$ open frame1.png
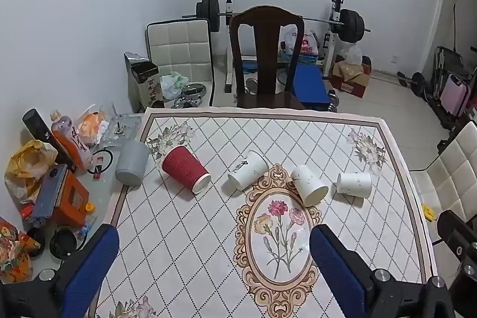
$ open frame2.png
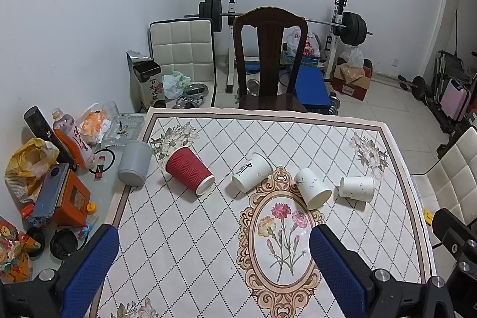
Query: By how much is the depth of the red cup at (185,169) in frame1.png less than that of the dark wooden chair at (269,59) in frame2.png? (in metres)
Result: 0.641 meters
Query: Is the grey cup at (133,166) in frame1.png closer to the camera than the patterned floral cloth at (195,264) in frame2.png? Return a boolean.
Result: false
